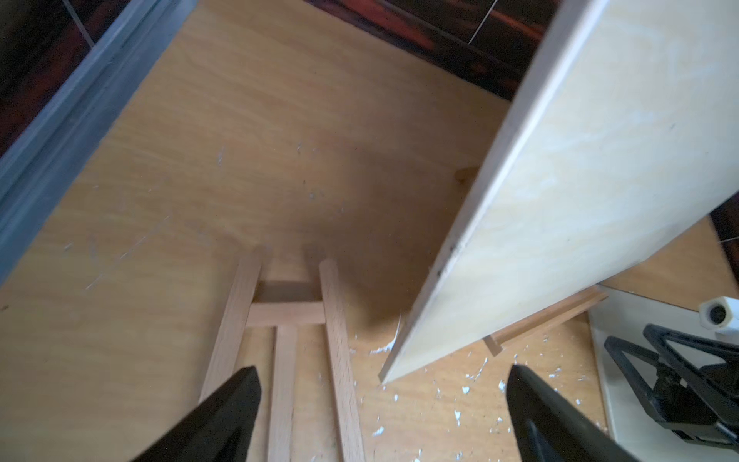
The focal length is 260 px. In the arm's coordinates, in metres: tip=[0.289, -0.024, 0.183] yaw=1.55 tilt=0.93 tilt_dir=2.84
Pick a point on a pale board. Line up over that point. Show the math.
Pale board: pixel (612, 161)
Where the gripper would land: (314, 364)
Offset right in the picture ≈ 0.079 m
Offset up in the picture ≈ 0.074 m
Picture right, in the arm's axes = (cos(yaw), sin(yaw)) = (cos(1.55), sin(1.55)) = (0.021, 1.000)
Picture up, in the arm's axes = (-sin(yaw), cos(yaw)) = (-1.000, 0.021)
Move = offset right × picture right + offset up × picture up = 0.079 × (0.021, 1.000) + 0.074 × (-1.000, 0.021) = (-0.072, 0.081) m
Goal = tip + move = (0.289, -0.024) + (-0.072, 0.081) = (0.217, 0.057) m
Length of the move = √((-0.072)² + 0.081²) = 0.108 m
Lined up before moving (within 0.02 m)? 0.108 ≥ 0.02, so no
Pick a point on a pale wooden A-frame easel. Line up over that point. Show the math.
Pale wooden A-frame easel: pixel (244, 313)
Where the gripper would land: (314, 364)
Offset right in the picture ≈ -0.065 m
Offset up in the picture ≈ 0.039 m
Picture right, in the arm's axes = (cos(yaw), sin(yaw)) = (cos(1.55), sin(1.55)) = (0.021, 1.000)
Picture up, in the arm's axes = (-sin(yaw), cos(yaw)) = (-1.000, 0.021)
Move = offset right × picture right + offset up × picture up = -0.065 × (0.021, 1.000) + 0.039 × (-1.000, 0.021) = (-0.040, -0.064) m
Goal = tip + move = (0.289, -0.024) + (-0.040, -0.064) = (0.249, -0.088) m
Length of the move = √((-0.040)² + (-0.064)²) = 0.075 m
Lined up before moving (within 0.02 m)? 0.075 ≥ 0.02, so no
